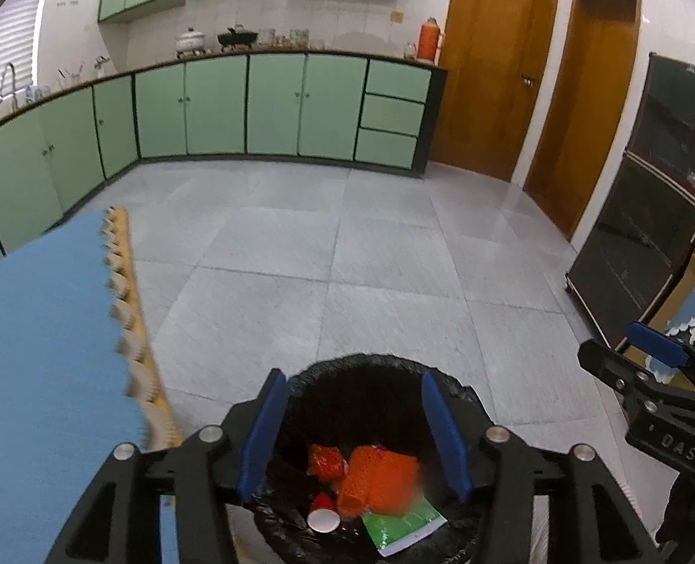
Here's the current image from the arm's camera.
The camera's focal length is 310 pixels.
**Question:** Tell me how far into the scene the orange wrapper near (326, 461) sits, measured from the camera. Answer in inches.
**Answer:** 16.7

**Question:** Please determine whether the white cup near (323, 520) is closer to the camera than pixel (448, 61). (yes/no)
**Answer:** yes

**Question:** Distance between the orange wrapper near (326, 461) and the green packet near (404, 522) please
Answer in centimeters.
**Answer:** 15.8

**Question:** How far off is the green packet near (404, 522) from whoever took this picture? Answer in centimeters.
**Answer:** 35.2

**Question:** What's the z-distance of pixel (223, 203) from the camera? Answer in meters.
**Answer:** 1.424

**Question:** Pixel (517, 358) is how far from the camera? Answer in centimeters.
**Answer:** 86.0

